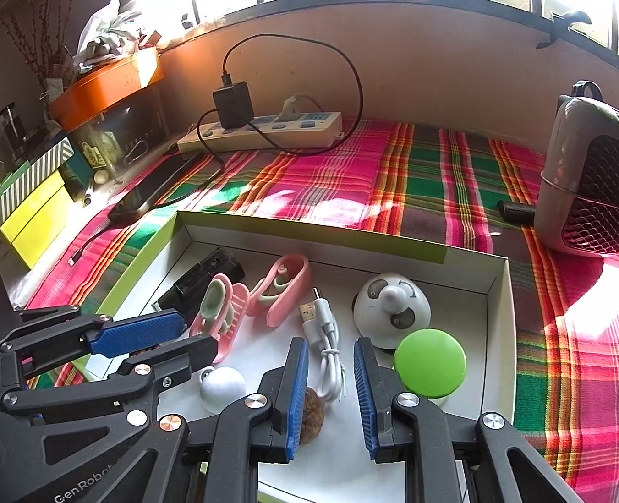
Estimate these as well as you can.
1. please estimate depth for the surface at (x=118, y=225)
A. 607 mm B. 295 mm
B.
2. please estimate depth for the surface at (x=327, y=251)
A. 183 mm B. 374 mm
A.
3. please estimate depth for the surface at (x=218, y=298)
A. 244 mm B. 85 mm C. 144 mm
C.
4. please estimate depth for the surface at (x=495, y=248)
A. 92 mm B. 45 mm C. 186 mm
C.
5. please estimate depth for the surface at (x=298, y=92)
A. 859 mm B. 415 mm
B.
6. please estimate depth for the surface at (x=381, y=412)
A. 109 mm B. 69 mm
B.
